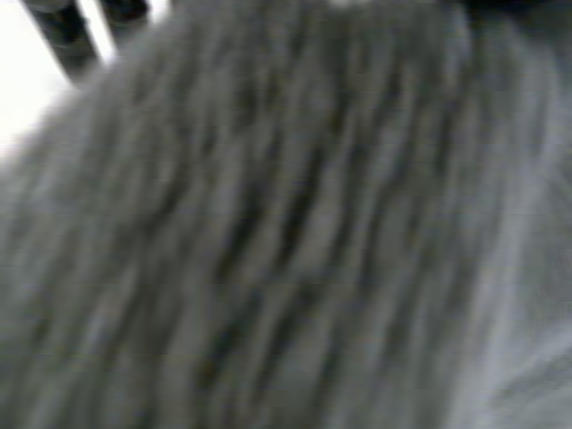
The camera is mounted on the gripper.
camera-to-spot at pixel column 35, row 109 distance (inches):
30.3
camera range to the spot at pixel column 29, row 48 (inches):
32.3
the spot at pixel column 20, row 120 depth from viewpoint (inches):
29.7
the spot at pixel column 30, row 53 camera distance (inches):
32.2
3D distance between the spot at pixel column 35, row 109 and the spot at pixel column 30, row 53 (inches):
5.5
